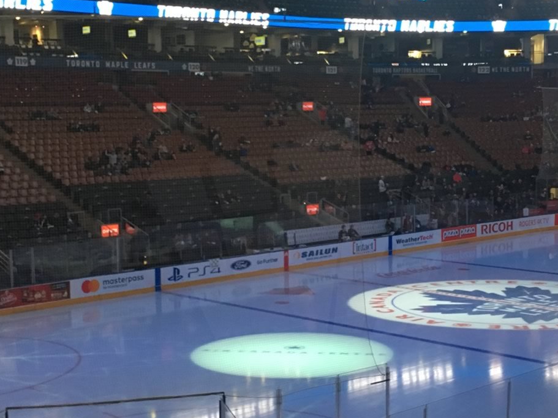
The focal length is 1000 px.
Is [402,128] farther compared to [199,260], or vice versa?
[402,128]

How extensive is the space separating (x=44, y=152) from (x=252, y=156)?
579 centimetres

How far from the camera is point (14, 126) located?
92.5 ft

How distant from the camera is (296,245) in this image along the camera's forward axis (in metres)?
30.8

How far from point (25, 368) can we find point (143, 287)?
341 inches

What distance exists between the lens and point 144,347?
20078 mm

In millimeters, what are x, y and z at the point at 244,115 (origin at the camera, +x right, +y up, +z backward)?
(-1033, 2765, -29973)

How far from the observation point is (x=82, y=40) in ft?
110

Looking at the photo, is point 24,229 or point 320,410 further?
point 24,229

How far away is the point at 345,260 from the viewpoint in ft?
106

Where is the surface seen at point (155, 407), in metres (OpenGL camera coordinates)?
(-1.57, -2.54, -12.80)

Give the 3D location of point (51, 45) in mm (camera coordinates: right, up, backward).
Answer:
(-6887, 4942, -30712)

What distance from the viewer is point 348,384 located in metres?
11.4

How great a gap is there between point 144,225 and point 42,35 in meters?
8.23

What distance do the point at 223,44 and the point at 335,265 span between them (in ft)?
44.7

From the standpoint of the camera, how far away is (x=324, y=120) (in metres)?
26.7

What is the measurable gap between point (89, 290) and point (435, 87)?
26.3 m

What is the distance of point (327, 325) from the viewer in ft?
72.7

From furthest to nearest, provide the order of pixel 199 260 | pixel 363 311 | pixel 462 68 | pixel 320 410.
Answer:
pixel 462 68 > pixel 199 260 > pixel 363 311 > pixel 320 410

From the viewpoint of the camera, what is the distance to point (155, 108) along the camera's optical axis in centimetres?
3128

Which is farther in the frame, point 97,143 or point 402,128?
point 402,128

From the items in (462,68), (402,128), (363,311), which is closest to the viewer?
(363,311)

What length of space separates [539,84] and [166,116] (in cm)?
2531
